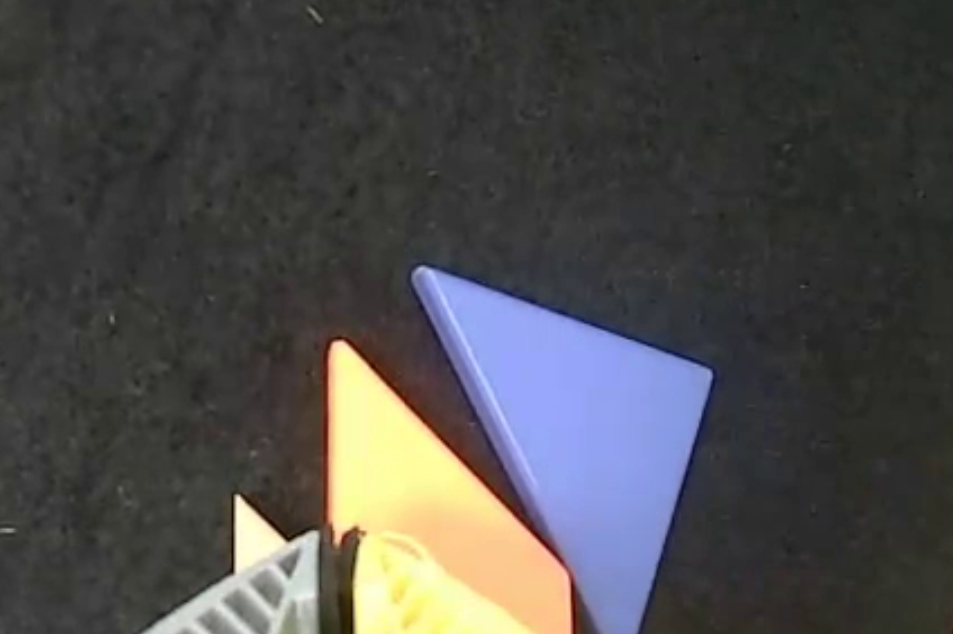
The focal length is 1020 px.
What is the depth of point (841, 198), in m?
0.169
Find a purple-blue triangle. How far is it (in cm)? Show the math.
Position in the image: (592, 412)
Edge pixels: (508, 475), (709, 370)
Span in the image = √((709 - 508)² + (475 - 370)²) = 227 px
Physical span ≈ 3.4 cm
Distance from the camera = focal length · physical span / span in the image = 1020 · 3.4 / 227 = 15.3 cm
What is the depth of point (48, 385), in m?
0.149
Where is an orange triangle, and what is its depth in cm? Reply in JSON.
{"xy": [396, 479], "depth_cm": 14.7}
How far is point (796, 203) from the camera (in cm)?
16.8
